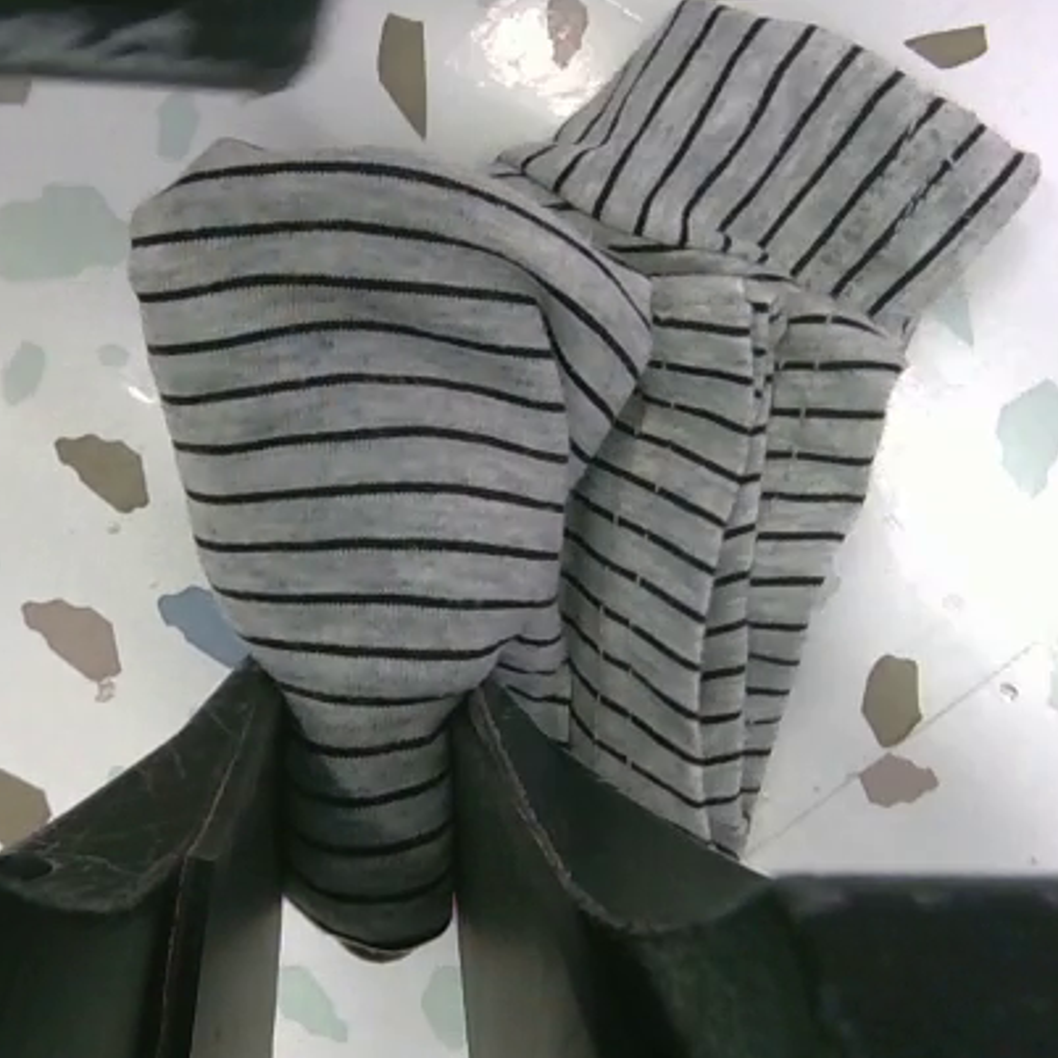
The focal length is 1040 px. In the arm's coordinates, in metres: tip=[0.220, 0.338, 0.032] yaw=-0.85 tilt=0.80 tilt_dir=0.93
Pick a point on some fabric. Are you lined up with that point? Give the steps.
Fabric: at (530, 422)
Where the gripper would land if lowered vertically: (369, 674)
Offset right in the image ~ 0.024 m
Offset up in the image ~ 0.036 m
Image right, in the arm's axes = (cos(yaw), sin(yaw)) = (cos(-0.85), sin(-0.85)) = (0.660, -0.751)
Image up, in the arm's axes = (-sin(yaw), cos(yaw)) = (0.751, 0.660)
Move = offset right * image right + offset up * image up = 0.024 * (0.660, -0.751) + 0.036 * (0.751, 0.660) = (0.043, 0.006) m
Goal = tip + move = (0.220, 0.338) + (0.043, 0.006) = (0.263, 0.344) m
Length of the move = sqrt(0.043**2 + 0.006**2) = 0.043 m
Lined up (within 0.02 m)? 0.043 >= 0.02, so no
